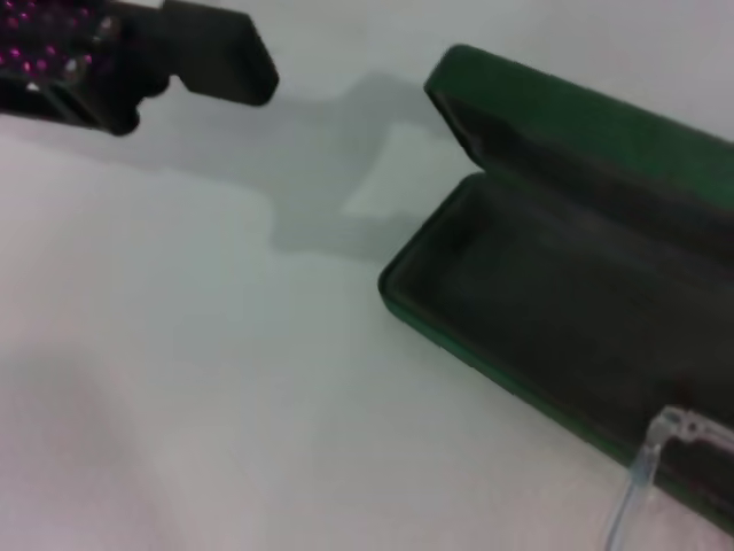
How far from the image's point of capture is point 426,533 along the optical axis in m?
0.212

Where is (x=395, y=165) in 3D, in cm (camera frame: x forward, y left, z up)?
(28.5, -0.8, 4.6)

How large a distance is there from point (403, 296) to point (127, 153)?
0.161 meters

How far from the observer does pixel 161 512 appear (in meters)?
0.234

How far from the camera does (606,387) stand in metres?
0.214

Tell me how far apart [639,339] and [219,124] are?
0.204 metres

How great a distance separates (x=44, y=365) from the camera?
0.898ft

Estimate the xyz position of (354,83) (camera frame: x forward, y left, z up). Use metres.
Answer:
(0.313, 0.009, 0.087)

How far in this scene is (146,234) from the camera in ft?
0.969

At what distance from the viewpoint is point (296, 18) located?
13.50 inches

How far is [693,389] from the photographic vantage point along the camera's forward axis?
0.687 ft

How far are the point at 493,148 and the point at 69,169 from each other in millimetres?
210

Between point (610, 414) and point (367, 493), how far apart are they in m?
0.079

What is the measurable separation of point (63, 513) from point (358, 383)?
0.111m

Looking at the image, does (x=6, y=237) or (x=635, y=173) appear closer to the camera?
(x=635, y=173)

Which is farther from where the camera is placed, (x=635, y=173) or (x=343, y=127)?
(x=343, y=127)

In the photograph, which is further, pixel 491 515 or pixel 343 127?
pixel 343 127

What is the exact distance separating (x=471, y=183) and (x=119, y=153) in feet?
0.555

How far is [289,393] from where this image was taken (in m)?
0.245

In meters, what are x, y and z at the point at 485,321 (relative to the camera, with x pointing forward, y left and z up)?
(0.233, -0.037, -0.015)

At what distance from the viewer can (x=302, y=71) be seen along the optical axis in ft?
1.062
